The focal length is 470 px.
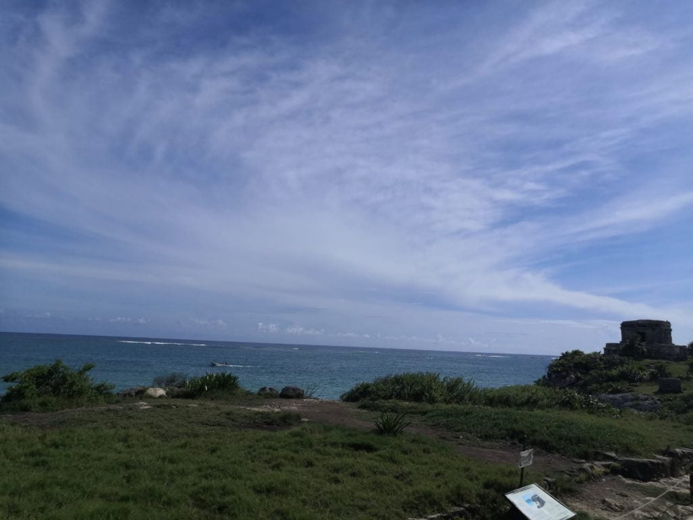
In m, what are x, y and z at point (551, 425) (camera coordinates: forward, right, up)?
(14.13, 6.20, -5.01)

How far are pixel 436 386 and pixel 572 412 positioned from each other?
18.8 ft

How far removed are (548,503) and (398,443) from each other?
415 centimetres

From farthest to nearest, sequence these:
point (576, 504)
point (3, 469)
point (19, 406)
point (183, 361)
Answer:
point (183, 361)
point (19, 406)
point (576, 504)
point (3, 469)

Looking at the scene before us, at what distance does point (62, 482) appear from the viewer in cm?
689

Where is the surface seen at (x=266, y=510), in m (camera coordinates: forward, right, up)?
(6.60, -1.13, -3.55)

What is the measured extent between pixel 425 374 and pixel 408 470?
15093 millimetres

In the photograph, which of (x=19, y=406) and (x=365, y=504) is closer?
(x=365, y=504)

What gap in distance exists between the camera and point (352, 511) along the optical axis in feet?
22.6

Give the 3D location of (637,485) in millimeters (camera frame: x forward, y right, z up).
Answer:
(10320, 6446, -4993)

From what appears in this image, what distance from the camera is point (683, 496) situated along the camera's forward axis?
9906 mm

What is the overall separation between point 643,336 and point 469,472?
134 ft

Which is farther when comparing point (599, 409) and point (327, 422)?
point (599, 409)

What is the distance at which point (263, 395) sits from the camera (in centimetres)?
1939

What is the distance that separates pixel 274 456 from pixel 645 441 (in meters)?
11.0

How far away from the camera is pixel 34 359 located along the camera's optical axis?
58312 mm

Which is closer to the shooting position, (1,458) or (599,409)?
(1,458)

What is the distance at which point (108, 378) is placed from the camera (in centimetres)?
3753

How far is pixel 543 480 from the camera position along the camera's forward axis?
9164 mm

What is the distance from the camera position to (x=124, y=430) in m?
10.4

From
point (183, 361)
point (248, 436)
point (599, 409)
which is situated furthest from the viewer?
point (183, 361)

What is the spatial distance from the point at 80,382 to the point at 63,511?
1097 cm

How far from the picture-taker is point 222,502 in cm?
665
